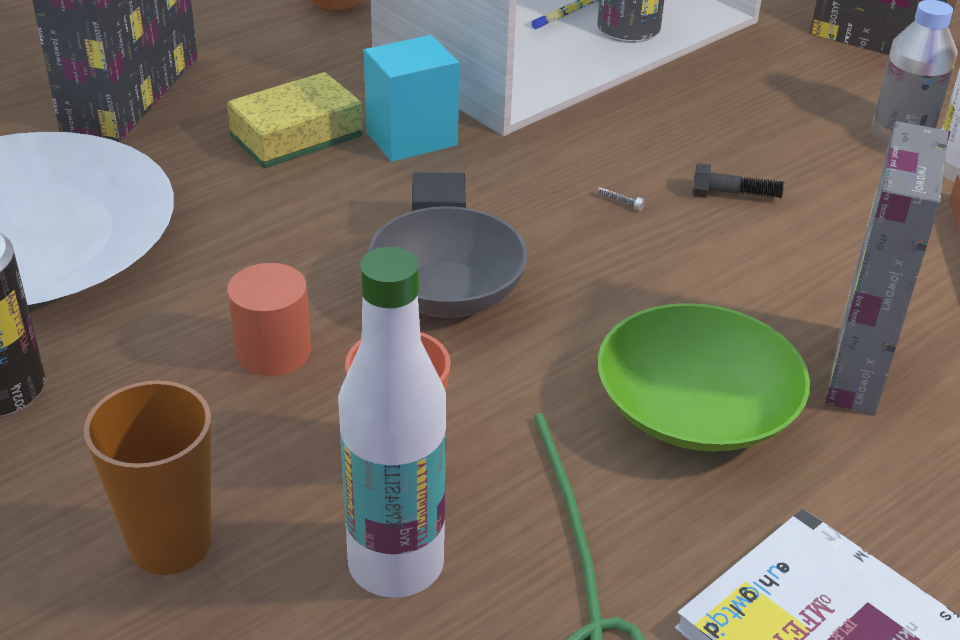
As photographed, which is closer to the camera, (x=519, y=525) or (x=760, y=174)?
(x=519, y=525)

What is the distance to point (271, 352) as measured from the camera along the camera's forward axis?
36.46 inches

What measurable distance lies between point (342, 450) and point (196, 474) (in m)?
0.089

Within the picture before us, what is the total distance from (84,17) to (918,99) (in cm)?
73.6

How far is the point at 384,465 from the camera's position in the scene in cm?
71.6

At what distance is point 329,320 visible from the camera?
3.249 feet

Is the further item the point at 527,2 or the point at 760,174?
the point at 527,2

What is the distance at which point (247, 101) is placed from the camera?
1.167 metres

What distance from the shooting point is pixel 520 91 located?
1.251m

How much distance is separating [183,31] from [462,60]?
280mm

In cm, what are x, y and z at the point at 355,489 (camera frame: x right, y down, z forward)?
(-7.1, 9.7, 74.0)

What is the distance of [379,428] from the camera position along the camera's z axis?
700 millimetres

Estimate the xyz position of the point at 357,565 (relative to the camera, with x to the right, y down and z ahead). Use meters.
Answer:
(-0.074, 0.148, 0.785)

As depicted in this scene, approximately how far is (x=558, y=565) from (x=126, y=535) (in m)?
0.264

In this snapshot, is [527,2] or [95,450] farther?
[527,2]

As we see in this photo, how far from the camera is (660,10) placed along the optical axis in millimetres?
1323

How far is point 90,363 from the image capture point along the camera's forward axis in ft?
3.101
